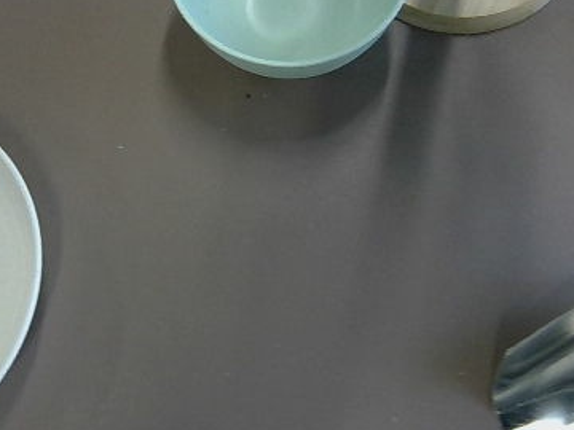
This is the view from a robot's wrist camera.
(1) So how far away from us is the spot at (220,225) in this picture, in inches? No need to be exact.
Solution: Approximately 17 inches.
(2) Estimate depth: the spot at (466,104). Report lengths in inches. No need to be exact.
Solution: Approximately 17 inches.
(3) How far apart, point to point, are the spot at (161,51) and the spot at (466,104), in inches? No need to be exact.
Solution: Approximately 7 inches.
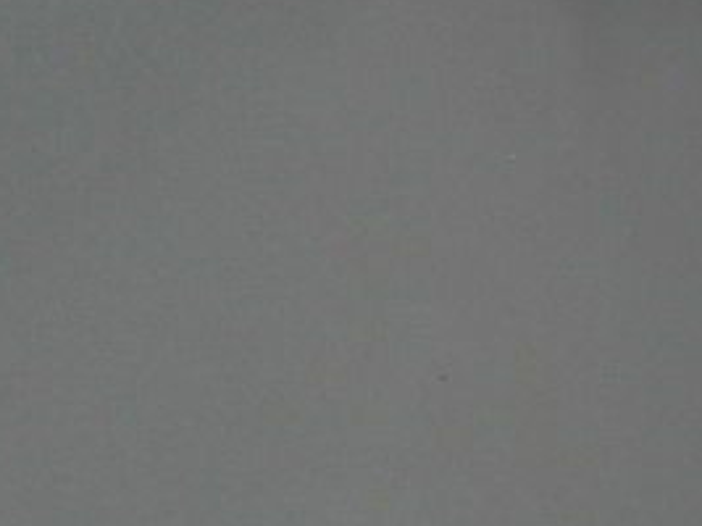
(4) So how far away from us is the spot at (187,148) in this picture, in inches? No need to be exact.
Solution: Approximately 17 inches.
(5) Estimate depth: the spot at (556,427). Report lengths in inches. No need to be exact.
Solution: Approximately 16 inches.
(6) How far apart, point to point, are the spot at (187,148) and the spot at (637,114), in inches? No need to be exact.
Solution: Approximately 6 inches.
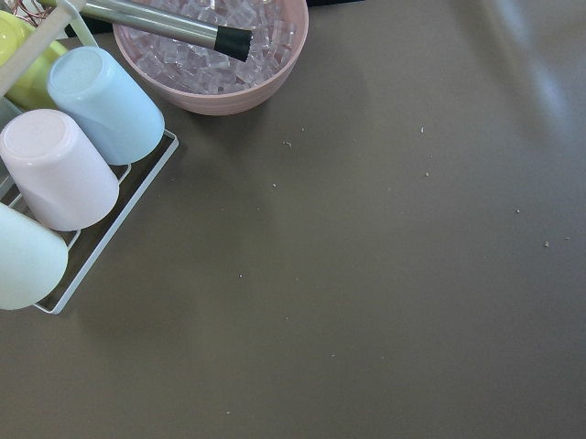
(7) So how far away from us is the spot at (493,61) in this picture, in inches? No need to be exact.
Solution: Approximately 22 inches.
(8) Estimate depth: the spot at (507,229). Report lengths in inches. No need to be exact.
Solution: Approximately 19 inches.
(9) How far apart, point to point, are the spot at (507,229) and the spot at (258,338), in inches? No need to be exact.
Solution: Approximately 12 inches.
